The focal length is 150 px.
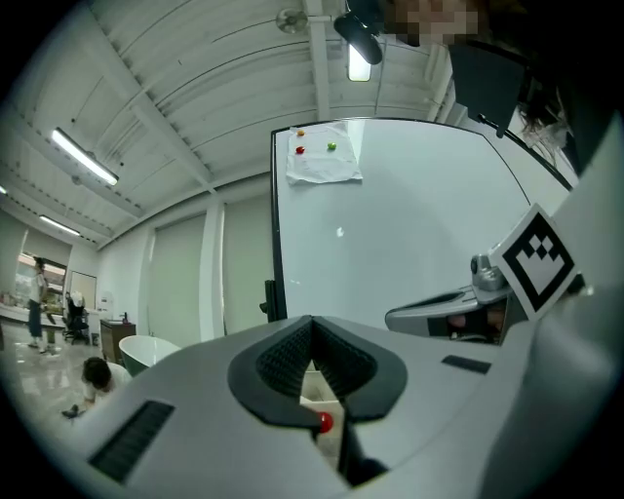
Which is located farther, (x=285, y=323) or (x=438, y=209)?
(x=438, y=209)

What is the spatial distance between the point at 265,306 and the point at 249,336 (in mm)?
233

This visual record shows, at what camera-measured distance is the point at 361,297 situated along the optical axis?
0.278 m

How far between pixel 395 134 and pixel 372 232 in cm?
42.1

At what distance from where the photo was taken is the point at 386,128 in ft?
1.406

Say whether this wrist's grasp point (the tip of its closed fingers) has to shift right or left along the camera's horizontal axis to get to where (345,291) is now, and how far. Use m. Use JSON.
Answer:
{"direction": "right", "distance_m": 0.064}

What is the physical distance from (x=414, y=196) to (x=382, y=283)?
0.820 ft

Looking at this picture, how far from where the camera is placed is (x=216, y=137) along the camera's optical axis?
4.378 ft

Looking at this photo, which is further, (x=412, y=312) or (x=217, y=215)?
(x=217, y=215)

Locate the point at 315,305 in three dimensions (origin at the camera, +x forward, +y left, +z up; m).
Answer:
(0.285, -0.011, -0.118)

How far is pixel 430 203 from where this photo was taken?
1.049ft

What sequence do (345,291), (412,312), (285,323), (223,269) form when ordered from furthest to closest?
(223,269), (345,291), (412,312), (285,323)

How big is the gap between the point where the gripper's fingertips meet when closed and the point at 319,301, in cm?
18.5

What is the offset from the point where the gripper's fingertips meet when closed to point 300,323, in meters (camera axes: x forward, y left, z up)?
(-0.015, 0.014, 0.001)

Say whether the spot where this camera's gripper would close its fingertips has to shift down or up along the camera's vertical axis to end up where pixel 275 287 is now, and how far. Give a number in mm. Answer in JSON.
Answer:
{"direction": "down", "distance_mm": 31}

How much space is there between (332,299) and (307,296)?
0.052m

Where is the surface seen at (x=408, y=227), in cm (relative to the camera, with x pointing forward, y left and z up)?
(30.9, -23.1, 4.7)

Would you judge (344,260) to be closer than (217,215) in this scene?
Yes

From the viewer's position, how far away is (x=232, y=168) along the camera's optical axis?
1.785m

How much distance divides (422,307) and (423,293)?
18.6cm

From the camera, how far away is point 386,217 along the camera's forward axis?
32.2 cm

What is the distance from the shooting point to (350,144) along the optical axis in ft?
1.348

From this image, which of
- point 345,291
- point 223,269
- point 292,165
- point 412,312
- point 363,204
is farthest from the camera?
point 223,269

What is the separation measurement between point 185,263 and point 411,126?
9.249ft

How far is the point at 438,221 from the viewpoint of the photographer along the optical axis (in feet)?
0.993

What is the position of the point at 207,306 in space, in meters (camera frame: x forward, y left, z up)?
(1.477, 1.224, -0.709)

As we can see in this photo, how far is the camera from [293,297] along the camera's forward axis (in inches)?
11.57
